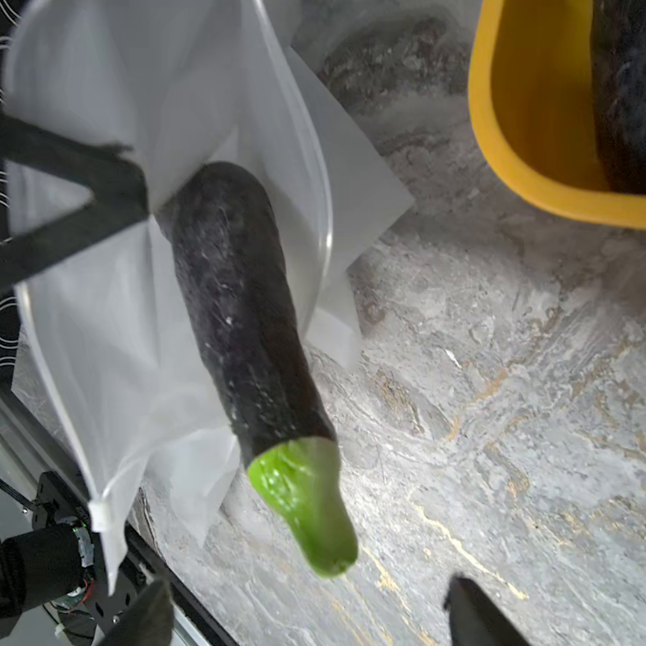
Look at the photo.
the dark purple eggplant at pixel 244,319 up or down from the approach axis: Up.
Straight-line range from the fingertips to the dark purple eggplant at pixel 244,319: 0.074 m.
